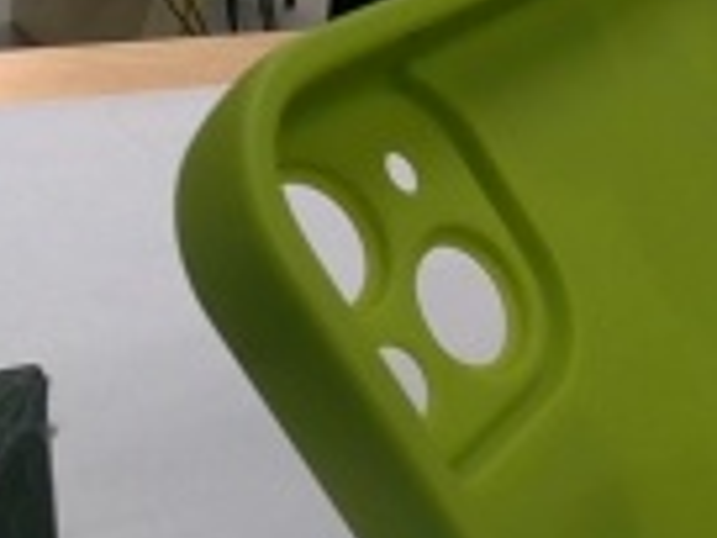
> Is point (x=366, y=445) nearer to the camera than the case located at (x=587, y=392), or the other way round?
Point (x=366, y=445).
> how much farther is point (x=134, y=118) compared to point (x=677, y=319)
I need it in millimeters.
The gap is 312 mm.
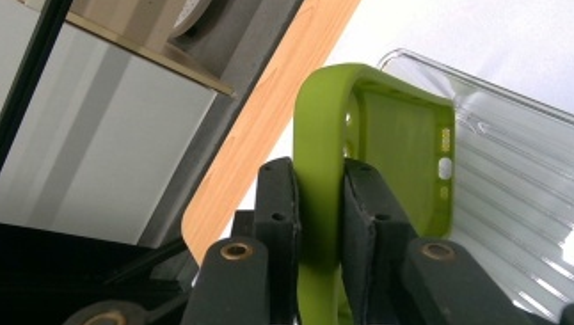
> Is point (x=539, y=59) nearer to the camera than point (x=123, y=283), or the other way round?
Point (x=539, y=59).
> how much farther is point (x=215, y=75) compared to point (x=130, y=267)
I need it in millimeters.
The gap is 373 mm.
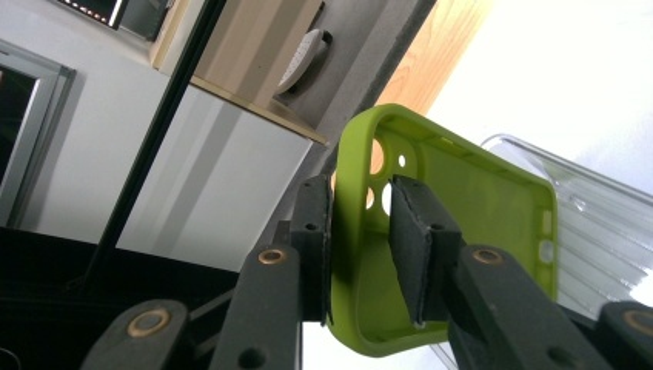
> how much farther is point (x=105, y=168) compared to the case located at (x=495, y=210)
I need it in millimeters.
The gap is 953 mm.
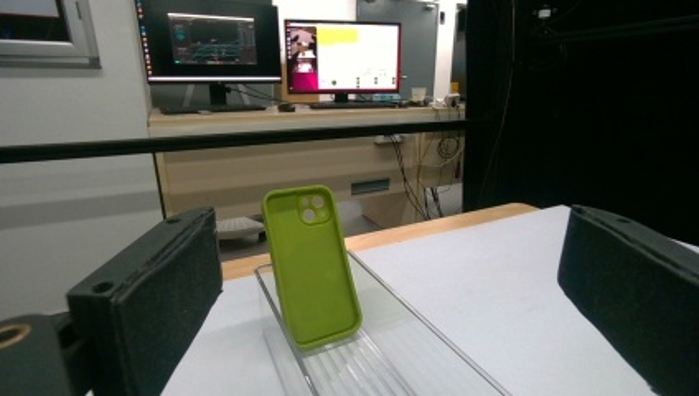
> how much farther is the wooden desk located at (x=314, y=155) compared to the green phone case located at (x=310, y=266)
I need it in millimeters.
The gap is 1216 mm.
